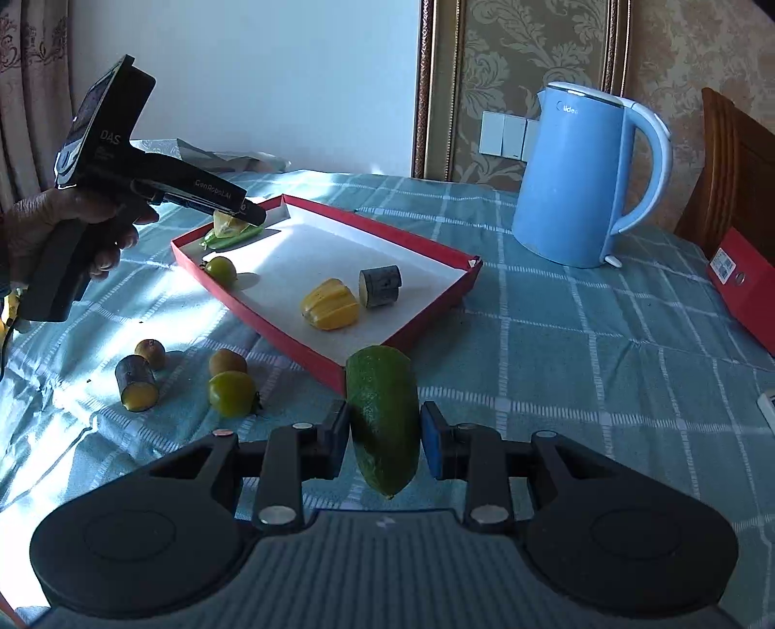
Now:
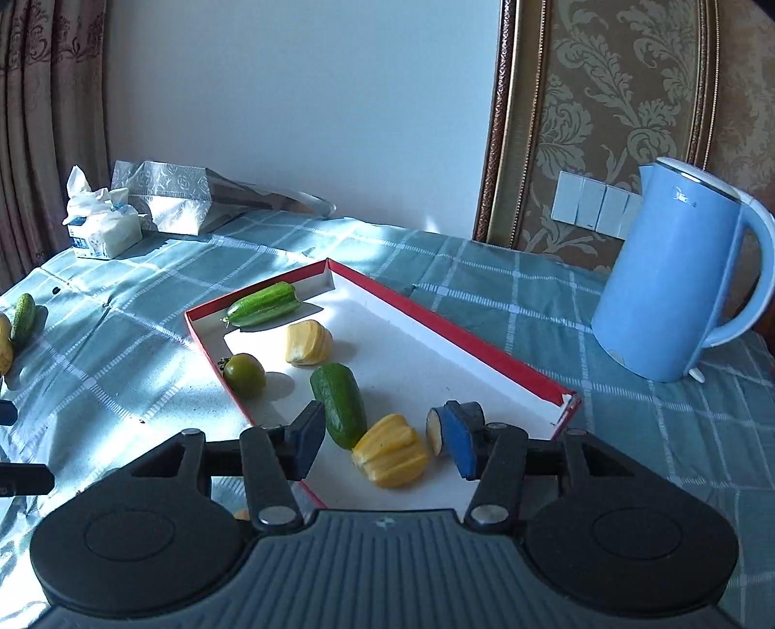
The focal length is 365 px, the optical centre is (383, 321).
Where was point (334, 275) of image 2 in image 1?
[289, 206]
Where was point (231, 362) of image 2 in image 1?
[210, 263]
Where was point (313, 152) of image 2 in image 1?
[268, 119]
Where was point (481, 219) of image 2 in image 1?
[417, 159]
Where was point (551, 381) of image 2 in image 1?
[460, 253]
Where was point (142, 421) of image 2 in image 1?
[140, 322]
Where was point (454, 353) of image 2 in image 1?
[384, 246]
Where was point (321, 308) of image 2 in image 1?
[279, 231]
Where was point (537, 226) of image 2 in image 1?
[468, 160]
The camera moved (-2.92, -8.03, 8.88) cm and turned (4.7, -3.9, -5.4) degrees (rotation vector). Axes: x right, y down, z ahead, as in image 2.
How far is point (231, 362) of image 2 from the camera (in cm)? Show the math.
Match in image 1: (210, 263)
Lens distortion: too large to triangulate
Depth ≈ 27.4 cm
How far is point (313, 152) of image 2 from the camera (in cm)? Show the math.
Match in image 1: (268, 119)
Lens distortion: too large to triangulate
Depth ≈ 70.3 cm
